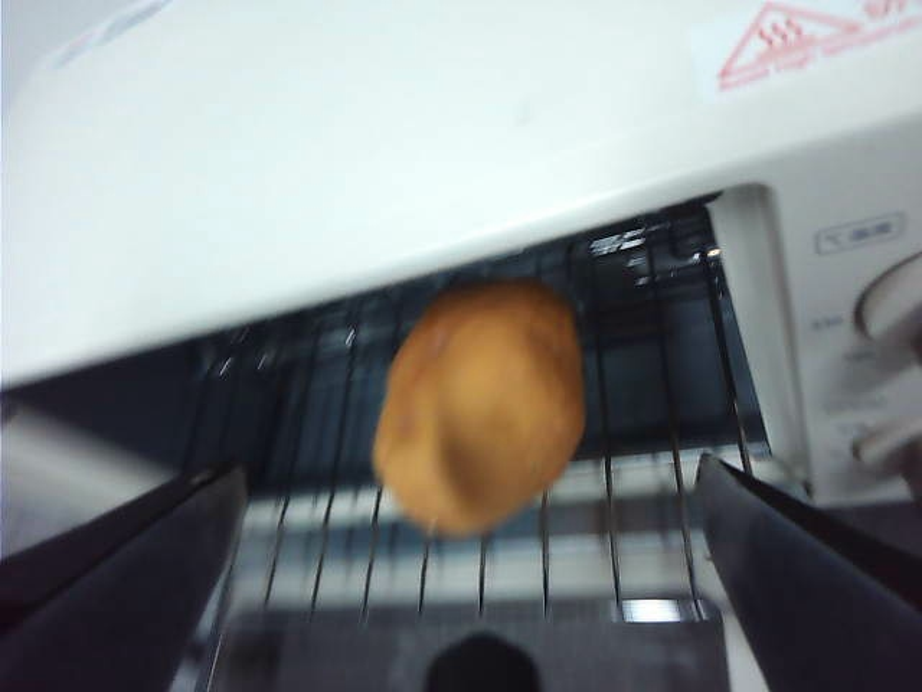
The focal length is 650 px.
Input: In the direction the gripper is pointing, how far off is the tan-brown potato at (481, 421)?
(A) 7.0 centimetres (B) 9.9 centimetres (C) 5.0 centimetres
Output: C
